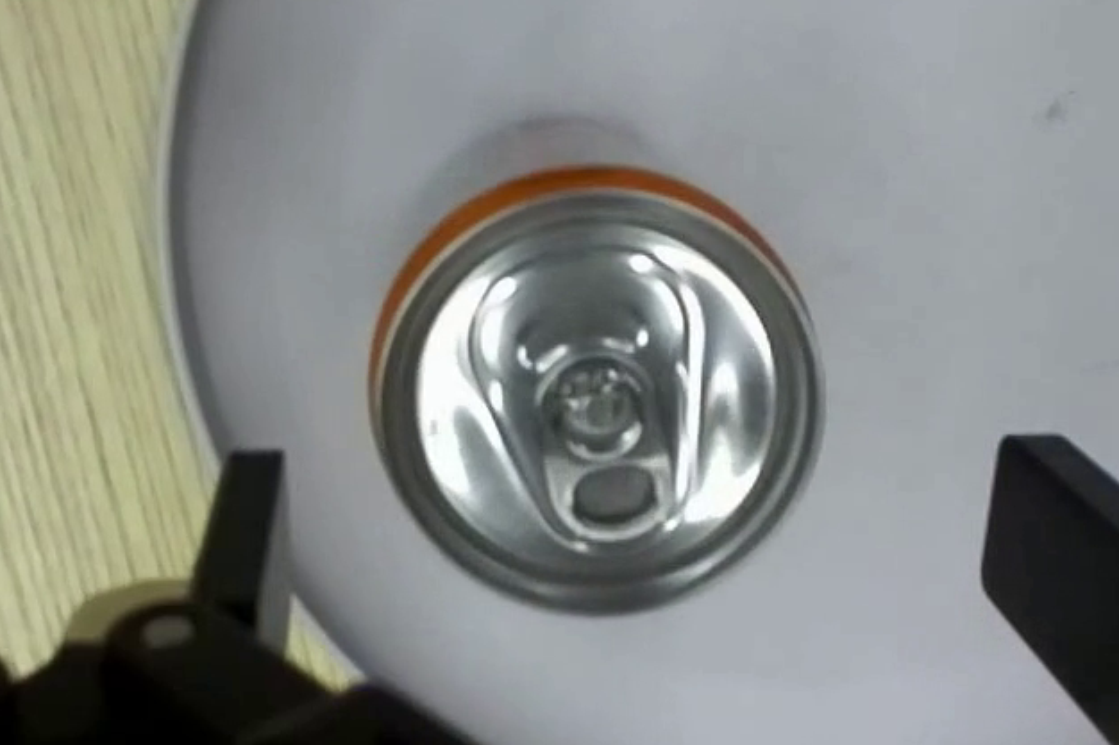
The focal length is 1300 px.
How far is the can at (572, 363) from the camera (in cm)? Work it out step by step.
Actual span: about 5.6 cm
Edges: (434, 226), (753, 544)
Span in the image = sqrt((753 - 434)^2 + (544 - 226)^2) = 450 px
Depth = focal length * actual span / span in the image = 1300 * 5.6 / 450 = 16.2 cm
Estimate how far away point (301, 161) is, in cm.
25.3
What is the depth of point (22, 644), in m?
0.28
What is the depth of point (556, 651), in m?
0.27
